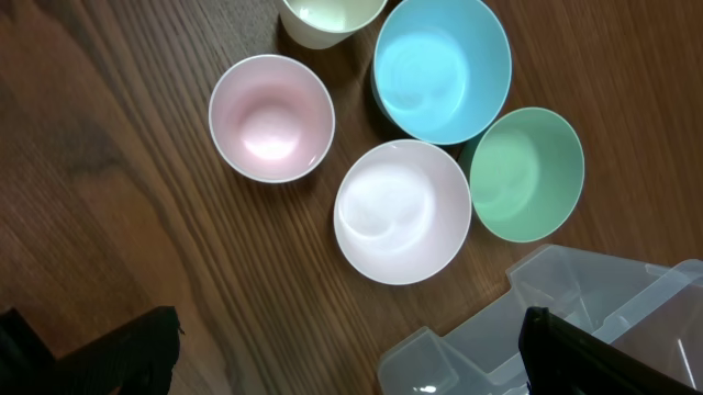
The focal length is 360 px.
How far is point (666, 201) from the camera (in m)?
0.420
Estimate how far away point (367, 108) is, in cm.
31.5
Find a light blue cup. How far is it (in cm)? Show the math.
Location: (443, 64)
Endpoints: (374, 72), (511, 72)
Size in the image = 511 − 374 = 137 px
Physical size ≈ 11.4 cm
Depth = focal length × physical size / size in the image = 360 × 11.4 / 137 = 30.0 cm
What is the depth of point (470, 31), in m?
0.302
